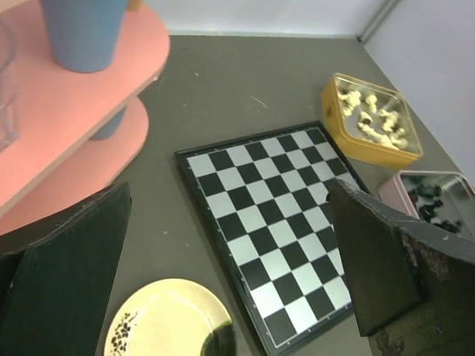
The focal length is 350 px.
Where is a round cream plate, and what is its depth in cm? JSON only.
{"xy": [170, 321], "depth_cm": 41.0}
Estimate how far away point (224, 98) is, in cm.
66.6
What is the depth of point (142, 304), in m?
0.406
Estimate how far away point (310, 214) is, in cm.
54.9
